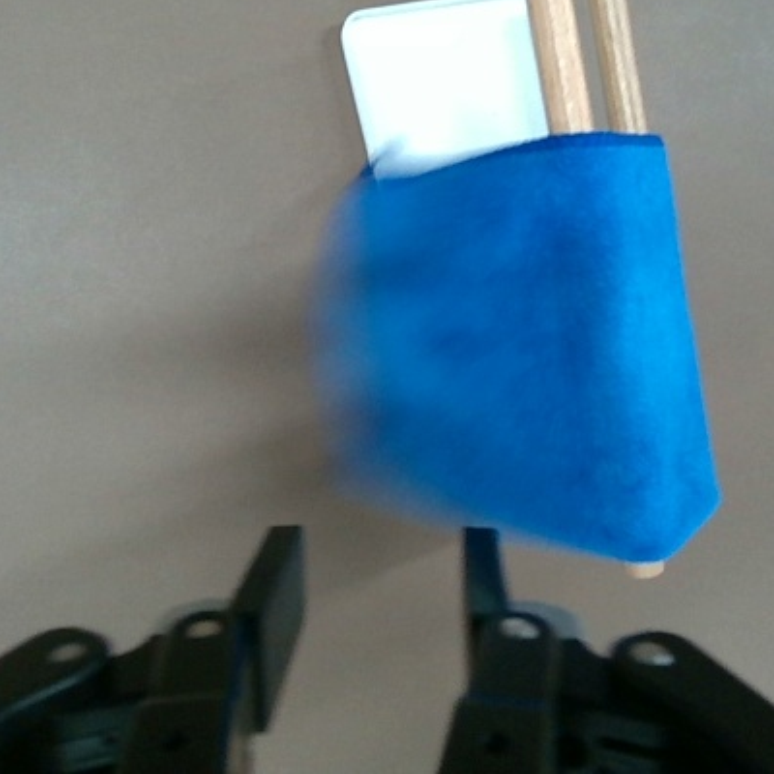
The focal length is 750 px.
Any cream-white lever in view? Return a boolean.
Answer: False
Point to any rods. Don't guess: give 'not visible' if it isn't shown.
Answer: (546, 0)
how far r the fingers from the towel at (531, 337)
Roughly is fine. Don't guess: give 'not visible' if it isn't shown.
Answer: 12 cm.
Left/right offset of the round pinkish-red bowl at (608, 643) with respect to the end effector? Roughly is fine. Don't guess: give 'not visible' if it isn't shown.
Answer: not visible
